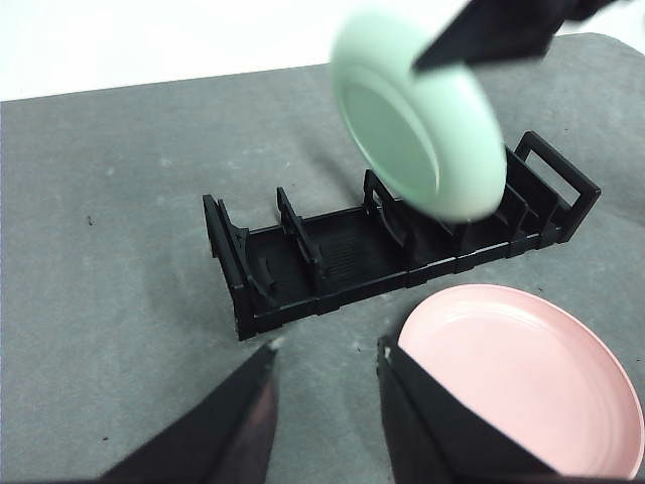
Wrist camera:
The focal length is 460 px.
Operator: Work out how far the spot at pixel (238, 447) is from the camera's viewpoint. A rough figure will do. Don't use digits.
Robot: eighty-four millimetres
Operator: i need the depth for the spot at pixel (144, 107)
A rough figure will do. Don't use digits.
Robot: six hundred fifty-nine millimetres
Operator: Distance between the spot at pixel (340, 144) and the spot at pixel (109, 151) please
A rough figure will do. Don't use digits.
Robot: three hundred one millimetres
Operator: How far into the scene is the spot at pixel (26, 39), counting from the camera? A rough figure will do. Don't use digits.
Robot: six hundred one millimetres
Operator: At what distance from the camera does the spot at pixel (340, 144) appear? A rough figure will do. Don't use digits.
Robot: six hundred forty-one millimetres
